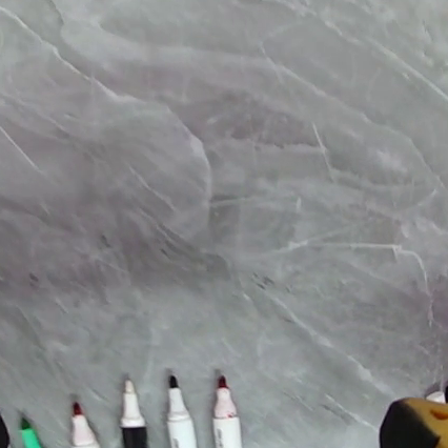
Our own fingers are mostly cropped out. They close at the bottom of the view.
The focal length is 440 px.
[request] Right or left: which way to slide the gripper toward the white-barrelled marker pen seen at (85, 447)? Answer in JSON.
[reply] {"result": "left"}
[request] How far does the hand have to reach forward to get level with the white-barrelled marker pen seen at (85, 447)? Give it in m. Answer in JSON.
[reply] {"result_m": 0.074}
